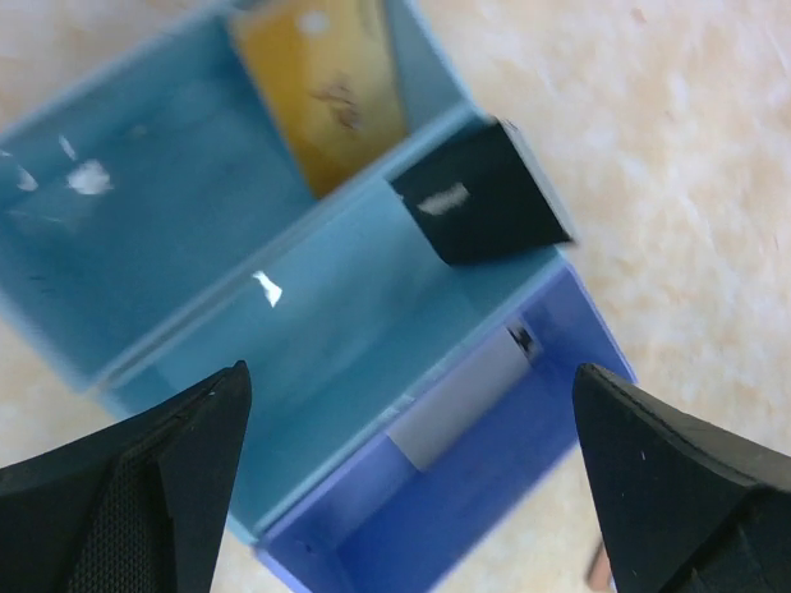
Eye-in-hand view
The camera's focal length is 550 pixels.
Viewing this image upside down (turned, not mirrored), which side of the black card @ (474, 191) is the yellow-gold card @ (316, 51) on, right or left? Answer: right
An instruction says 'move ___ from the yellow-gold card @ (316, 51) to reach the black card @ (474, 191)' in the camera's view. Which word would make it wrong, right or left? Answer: left
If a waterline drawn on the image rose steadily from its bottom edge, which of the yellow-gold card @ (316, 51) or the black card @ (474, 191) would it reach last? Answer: the yellow-gold card
